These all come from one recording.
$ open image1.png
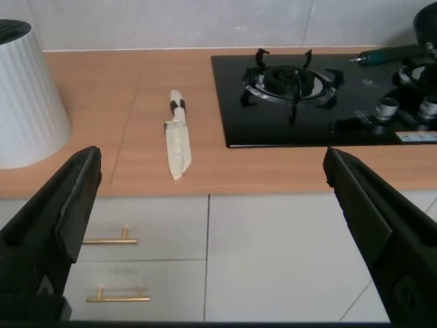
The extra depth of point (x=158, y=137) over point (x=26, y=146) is 0.097 m.
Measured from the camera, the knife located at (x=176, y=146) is 0.500 m away.
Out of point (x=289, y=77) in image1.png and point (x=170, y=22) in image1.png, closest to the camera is point (x=289, y=77) in image1.png.
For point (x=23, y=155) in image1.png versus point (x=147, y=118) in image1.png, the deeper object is point (x=147, y=118) in image1.png.
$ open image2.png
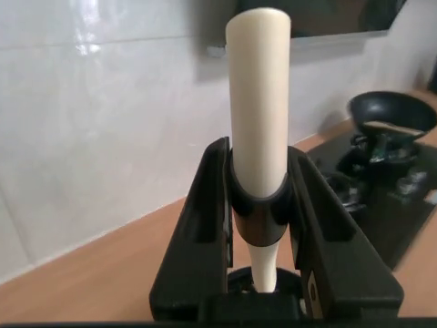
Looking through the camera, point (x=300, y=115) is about 1.083 m away.
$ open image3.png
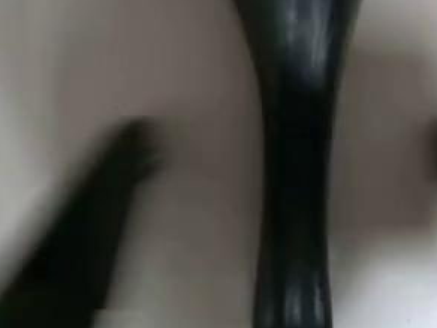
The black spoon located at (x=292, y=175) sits 0.117 m from the camera.
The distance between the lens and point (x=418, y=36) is 0.132 m.
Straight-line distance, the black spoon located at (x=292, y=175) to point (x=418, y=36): 0.057 m.
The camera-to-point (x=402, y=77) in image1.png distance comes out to 0.740 m.
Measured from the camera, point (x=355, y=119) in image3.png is 0.137 m away.
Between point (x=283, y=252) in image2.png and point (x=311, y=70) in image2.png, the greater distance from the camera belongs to point (x=311, y=70) in image2.png.
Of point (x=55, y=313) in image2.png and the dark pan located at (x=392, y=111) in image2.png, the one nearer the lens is point (x=55, y=313) in image2.png.
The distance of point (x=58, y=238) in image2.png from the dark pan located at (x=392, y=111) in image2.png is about 1.059 m.
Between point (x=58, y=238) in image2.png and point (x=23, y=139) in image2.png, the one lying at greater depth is point (x=58, y=238) in image2.png.
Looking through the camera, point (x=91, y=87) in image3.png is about 0.142 m away.
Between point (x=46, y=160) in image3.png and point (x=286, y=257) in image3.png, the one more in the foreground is point (x=286, y=257) in image3.png.
